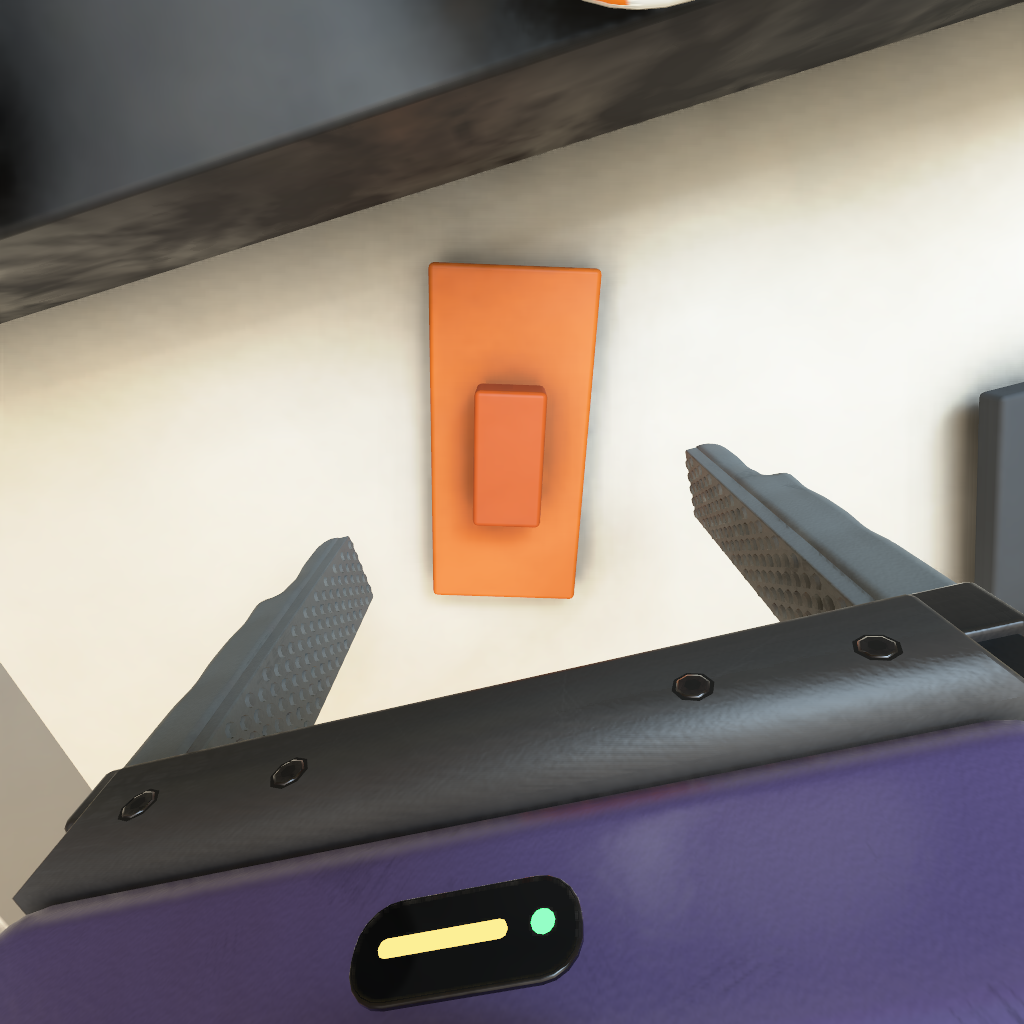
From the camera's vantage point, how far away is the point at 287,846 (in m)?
0.060

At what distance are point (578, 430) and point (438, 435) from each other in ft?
0.174

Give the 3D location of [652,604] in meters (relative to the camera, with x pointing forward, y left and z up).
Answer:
(0.259, -0.064, -0.042)

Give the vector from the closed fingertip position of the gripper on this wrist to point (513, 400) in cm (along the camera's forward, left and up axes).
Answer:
(0.7, 0.3, 4.3)

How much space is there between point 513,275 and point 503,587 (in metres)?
0.121

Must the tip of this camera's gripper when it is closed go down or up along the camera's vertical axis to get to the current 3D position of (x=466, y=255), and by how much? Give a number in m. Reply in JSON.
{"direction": "up", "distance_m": 0.098}

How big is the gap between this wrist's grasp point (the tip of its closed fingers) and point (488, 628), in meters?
0.093

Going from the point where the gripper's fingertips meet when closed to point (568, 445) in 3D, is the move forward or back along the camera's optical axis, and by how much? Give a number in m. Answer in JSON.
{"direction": "forward", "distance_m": 0.031}

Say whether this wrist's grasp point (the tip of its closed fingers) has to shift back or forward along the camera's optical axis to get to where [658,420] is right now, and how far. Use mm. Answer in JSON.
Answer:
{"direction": "forward", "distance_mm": 42}

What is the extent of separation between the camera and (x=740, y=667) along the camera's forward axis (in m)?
0.066

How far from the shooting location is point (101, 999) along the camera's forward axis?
0.161 feet

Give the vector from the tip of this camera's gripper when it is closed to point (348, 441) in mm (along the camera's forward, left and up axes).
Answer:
(45, 70, 34)

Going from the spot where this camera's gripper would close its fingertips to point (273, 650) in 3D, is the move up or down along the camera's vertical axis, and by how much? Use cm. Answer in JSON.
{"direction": "down", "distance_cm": 2.6}

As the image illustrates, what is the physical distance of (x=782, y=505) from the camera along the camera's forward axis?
0.402ft

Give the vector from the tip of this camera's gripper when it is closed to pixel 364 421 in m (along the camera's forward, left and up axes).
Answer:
(0.042, 0.062, 0.041)

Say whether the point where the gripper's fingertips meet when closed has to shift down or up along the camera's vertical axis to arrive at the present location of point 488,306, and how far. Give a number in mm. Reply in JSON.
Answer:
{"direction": "up", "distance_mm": 77}

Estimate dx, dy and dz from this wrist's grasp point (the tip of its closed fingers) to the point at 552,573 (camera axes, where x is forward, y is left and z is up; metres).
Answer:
(0.051, -0.014, -0.021)

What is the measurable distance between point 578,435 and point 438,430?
53 millimetres

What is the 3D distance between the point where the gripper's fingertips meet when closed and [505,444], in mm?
31

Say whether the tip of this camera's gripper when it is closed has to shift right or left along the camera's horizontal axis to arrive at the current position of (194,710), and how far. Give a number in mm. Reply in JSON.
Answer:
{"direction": "left", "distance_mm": 65}
